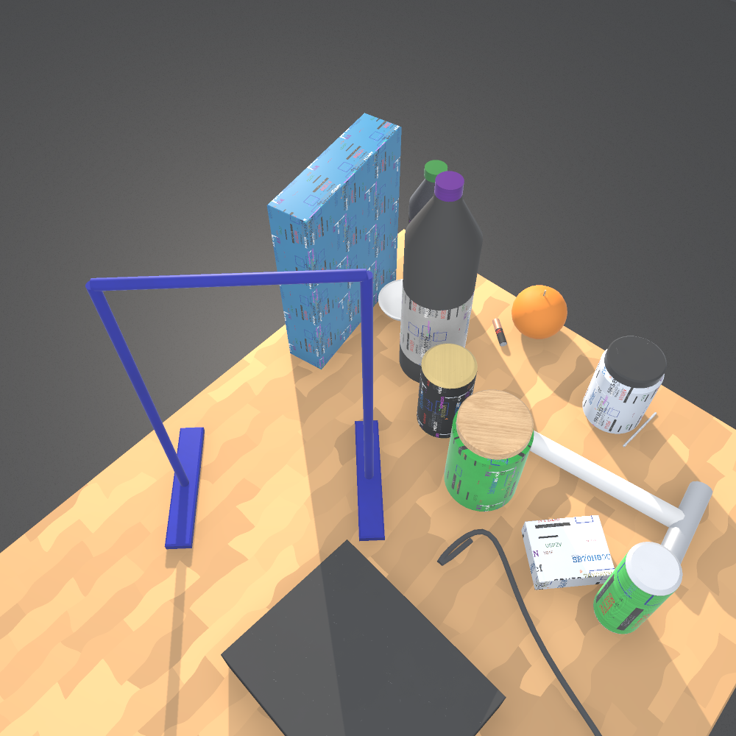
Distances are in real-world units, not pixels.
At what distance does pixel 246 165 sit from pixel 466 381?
1970mm

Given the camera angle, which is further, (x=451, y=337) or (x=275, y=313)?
(x=275, y=313)

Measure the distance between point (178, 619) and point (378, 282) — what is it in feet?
1.693

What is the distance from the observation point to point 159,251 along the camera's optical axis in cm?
231.5

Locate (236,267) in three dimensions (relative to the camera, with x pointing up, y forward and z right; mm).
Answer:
(319, 2270, -417)

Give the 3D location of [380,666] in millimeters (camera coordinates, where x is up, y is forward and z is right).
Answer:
(-297, 712, 13)

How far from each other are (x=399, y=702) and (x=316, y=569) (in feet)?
0.517

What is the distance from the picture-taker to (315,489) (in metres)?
0.880

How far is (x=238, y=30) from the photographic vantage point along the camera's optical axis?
310.2 cm

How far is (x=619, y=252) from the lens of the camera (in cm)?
229.8

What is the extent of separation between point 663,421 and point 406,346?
349 mm

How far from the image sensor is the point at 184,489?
0.868 meters

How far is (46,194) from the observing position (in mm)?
2481

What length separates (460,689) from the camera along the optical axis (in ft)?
2.293

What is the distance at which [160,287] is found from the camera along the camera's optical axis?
58.4cm

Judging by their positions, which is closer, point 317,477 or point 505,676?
point 505,676

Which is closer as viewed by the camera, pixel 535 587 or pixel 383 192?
pixel 535 587
